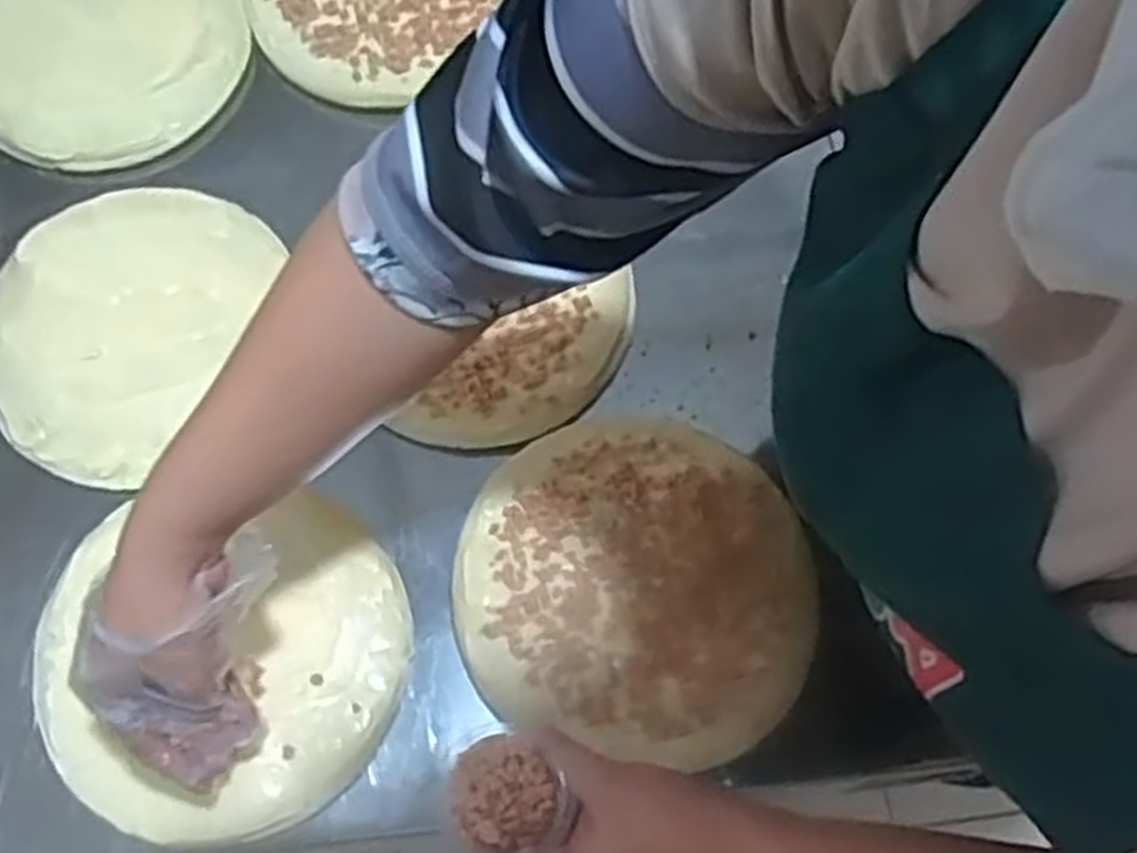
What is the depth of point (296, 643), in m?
0.53
